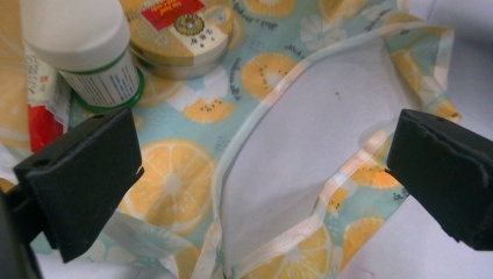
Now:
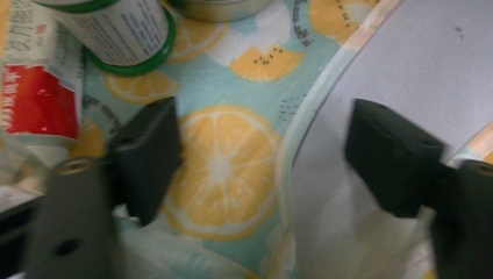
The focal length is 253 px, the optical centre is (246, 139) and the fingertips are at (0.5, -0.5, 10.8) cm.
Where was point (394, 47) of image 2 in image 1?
[296, 103]
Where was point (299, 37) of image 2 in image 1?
[233, 93]
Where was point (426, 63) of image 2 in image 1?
[317, 114]
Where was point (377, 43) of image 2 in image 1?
[285, 101]
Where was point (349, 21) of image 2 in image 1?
[267, 85]
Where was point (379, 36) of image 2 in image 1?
[286, 96]
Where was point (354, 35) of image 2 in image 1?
[269, 95]
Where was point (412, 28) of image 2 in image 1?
[308, 91]
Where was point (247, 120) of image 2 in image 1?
[193, 150]
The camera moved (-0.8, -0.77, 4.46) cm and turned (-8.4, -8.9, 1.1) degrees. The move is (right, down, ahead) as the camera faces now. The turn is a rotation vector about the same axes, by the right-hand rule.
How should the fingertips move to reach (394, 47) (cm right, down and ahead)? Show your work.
Match in image 1: (296, 103)
Lens distortion: small
With the camera's turn undone = (296, 103) rotated by (8.4, 8.9, -1.1) degrees = (340, 60)
Shift in x = 340 − 394 = -54 px
Pixels from centre = 340 − 246 = 94 px
Depth = (focal length × move right − pixels from centre × move ahead) ÷ shift = (253 × (-0.8) − 94 × 4.46) ÷ (-54) = (-202.4 − 419.24) ÷ (-54) = -621.64 ÷ (-54) = 11.5 cm
Right of the camera = (x − centre x) × depth ÷ focal length = (394 − 246) × 11.5 ÷ 253 = 6.7 cm
Down from the camera = (y − centre y) × depth ÷ focal length = (47 − 139) × 11.5 ÷ 253 = -4.2 cm
Offset = (right, down, depth) − fingertips = (6.7, -4.2, 11.5) − (0.5, -0.5, 10.8) = (6.2, -3.7, 0.7) cm
If I closed now, would that point be between the fingertips? no
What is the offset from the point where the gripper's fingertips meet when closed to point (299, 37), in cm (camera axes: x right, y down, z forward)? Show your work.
Match in image 1: (233, 93)
Lens distortion: small
With the camera's turn undone = (233, 93) rotated by (8.4, 8.9, -1.1) degrees = (271, 53)
Shift in x = 271 − 299 = -28 px
Pixels from centre = 271 − 246 = 25 px
Depth = (focal length × move right − pixels from centre × move ahead) ÷ shift = (253 × (-0.8) − 25 × 4.46) ÷ (-28) = (-202.4 − 111.5) ÷ (-28) = -313.9 ÷ (-28) = 11.2 cm
Right of the camera = (x − centre x) × depth ÷ focal length = (299 − 246) × 11.2 ÷ 253 = 2.3 cm
Down from the camera = (y − centre y) × depth ÷ focal length = (37 − 139) × 11.2 ÷ 253 = -4.5 cm
Offset = (right, down, depth) − fingertips = (2.3, -4.5, 11.2) − (0.5, -0.5, 10.8) = (1.8, -4.0, 0.4) cm
If I closed now, would that point be between the fingertips? no
